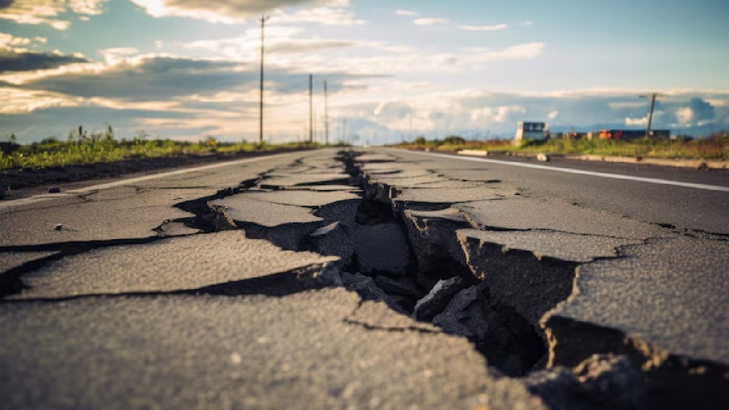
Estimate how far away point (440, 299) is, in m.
2.17
